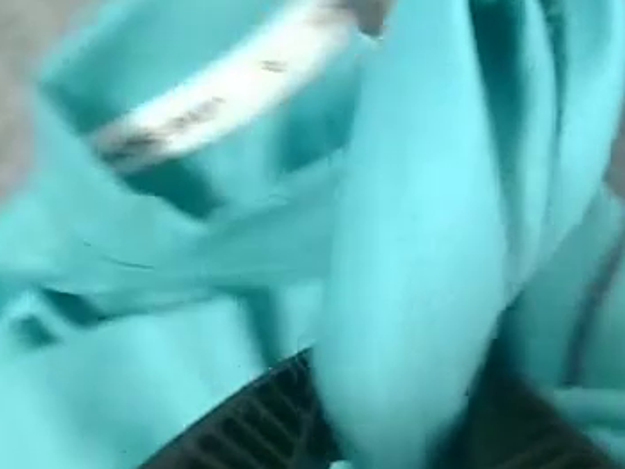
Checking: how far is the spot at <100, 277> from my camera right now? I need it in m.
0.164 metres
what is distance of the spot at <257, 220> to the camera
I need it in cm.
15.4 centimetres
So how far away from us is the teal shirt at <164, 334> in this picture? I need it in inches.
6.5 inches
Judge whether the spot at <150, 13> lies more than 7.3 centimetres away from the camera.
yes
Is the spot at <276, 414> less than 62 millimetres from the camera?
no
